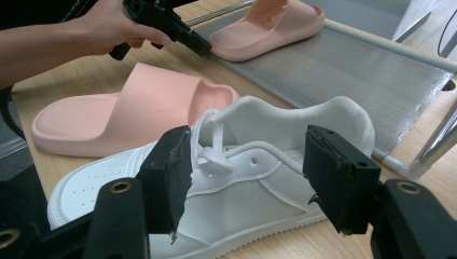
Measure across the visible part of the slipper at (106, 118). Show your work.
Actual span: about 21.1 cm
Endpoints: (40, 148), (199, 79)
Span in the image = sqrt((199 - 40)^2 + (148 - 79)^2) = 173 px
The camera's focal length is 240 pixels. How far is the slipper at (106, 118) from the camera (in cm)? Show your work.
Distance from the camera = focal length * actual span / span in the image = 240 * 21.1 / 173 = 29.3 cm
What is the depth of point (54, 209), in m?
0.179
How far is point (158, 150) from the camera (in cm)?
8.1
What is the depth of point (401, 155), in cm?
27.0
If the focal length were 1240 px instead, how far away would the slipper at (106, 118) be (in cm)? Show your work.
Distance from the camera = focal length * actual span / span in the image = 1240 * 21.1 / 173 = 151.2 cm
